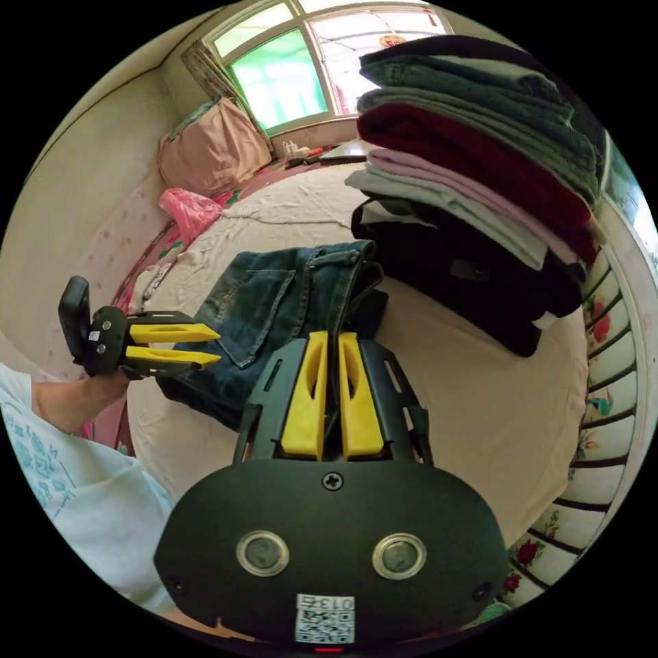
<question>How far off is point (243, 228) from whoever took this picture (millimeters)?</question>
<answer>592 millimeters or so.</answer>
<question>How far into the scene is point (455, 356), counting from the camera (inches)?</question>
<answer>I'd estimate 10.2 inches.</answer>
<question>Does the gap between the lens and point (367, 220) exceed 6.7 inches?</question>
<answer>Yes.</answer>
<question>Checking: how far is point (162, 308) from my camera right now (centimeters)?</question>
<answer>About 53.3 centimeters from the camera.</answer>
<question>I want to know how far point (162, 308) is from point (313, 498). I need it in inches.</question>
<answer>I'd say 30.5 inches.</answer>
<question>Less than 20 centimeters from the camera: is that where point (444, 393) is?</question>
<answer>No.</answer>
